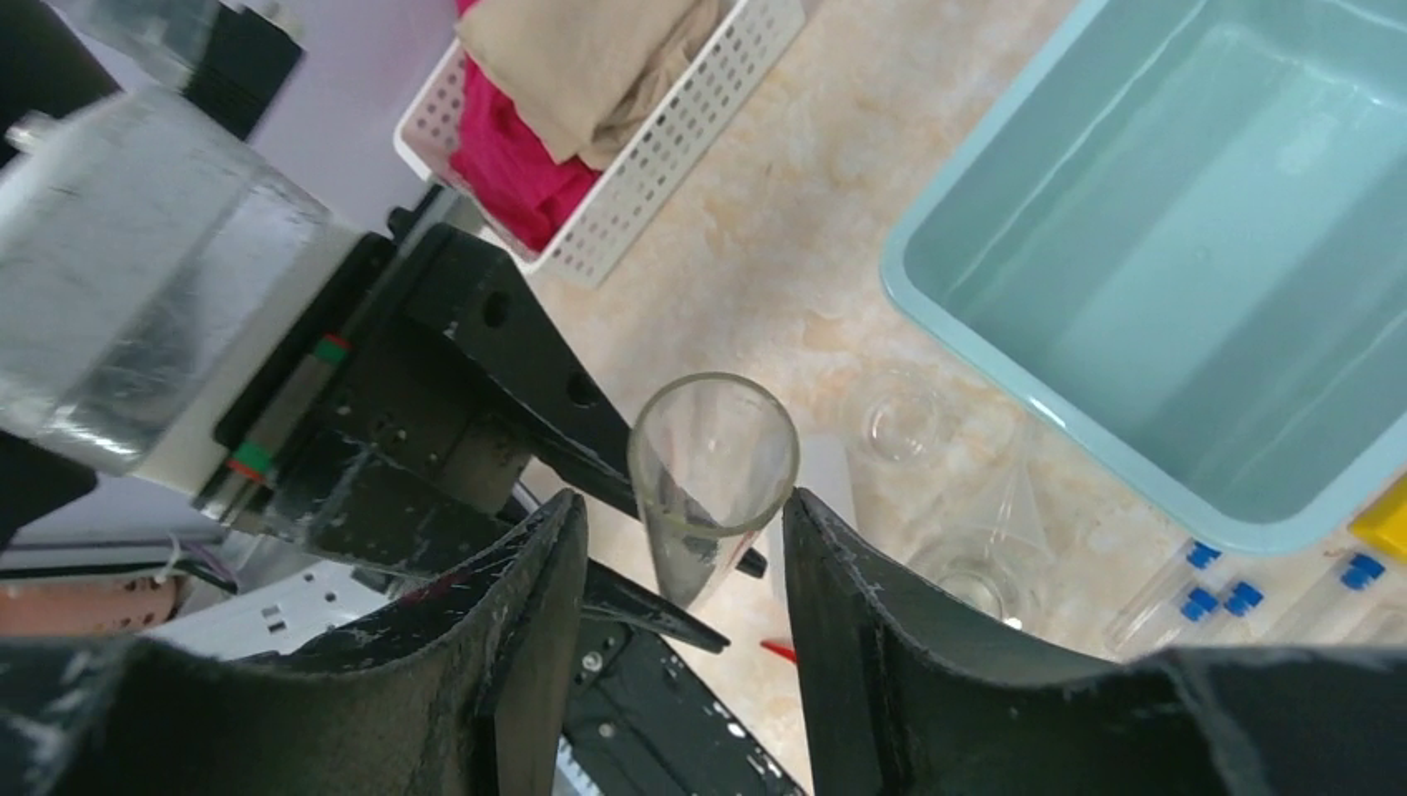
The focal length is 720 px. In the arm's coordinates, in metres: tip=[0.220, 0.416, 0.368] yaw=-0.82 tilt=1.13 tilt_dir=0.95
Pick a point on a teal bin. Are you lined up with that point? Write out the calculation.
Teal bin: at (1145, 252)
Spot straight below the gripper: (901, 542)
Gap right in the image ≈ 0.156 m
Gap up in the image ≈ 0.169 m
Image right, in the arm's axes = (cos(yaw), sin(yaw)) = (cos(-0.82), sin(-0.82)) = (0.682, -0.731)
Image up, in the arm's axes = (-sin(yaw), cos(yaw)) = (0.731, 0.682)
Move = gap right * image right + gap up * image up = 0.156 * (0.682, -0.731) + 0.169 * (0.731, 0.682) = (0.230, 0.001) m
New position = tip + move = (0.220, 0.416) + (0.230, 0.001) = (0.450, 0.417) m
Length of the move = sqrt(0.230^2 + 0.001^2) = 0.230 m
Lined up (within 0.02 m)? 0.230 >= 0.02, so no
